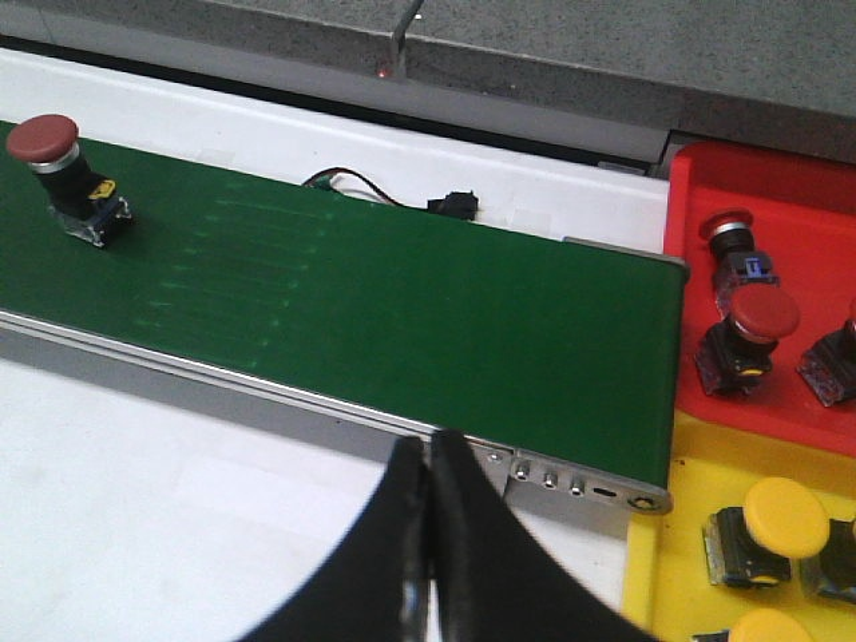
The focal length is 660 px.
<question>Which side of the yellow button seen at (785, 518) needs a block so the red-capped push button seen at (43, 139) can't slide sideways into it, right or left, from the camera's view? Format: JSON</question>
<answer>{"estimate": "left"}</answer>
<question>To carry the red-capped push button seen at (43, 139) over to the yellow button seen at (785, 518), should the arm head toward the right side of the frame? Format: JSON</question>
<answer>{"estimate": "yes"}</answer>
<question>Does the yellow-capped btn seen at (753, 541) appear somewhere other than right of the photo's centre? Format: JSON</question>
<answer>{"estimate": "no"}</answer>
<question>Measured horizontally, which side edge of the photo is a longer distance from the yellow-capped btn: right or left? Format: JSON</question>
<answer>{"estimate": "left"}</answer>
